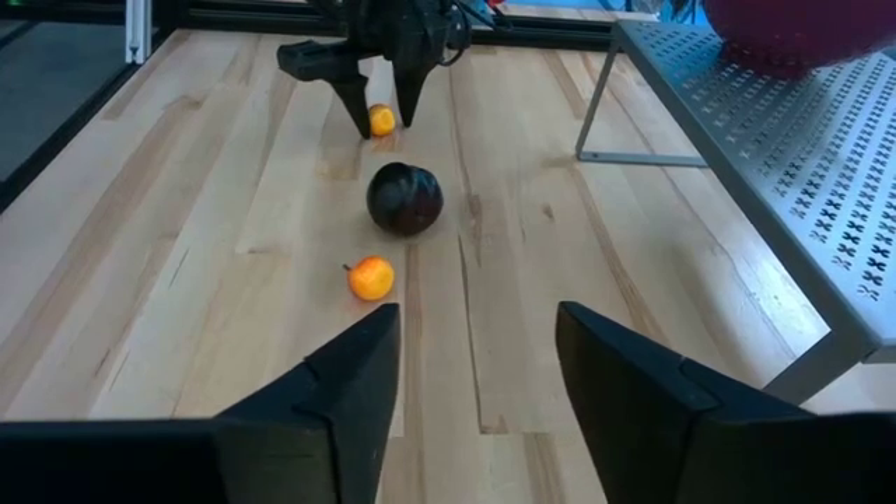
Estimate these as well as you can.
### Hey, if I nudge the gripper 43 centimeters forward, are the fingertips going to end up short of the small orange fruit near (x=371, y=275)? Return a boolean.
False

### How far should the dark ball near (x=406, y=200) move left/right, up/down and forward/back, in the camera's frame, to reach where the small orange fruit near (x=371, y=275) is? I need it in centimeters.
2.2 to the left, 5.4 down, 2.7 back

